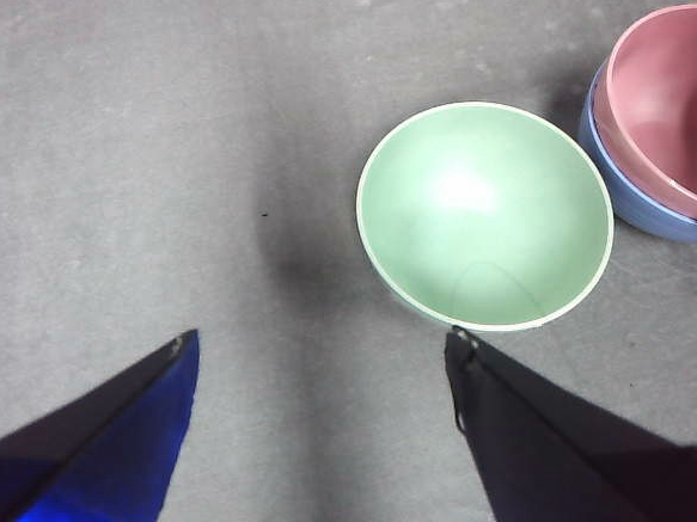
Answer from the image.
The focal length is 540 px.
If I add a logo on one half, which half keeps it off the part of the blue bowl at (634,206), right or left?
Options: right | left
Answer: left
In standard image coordinates, is the x value of the blue bowl at (634,206) less than half the image width?
Options: no | yes
Answer: no
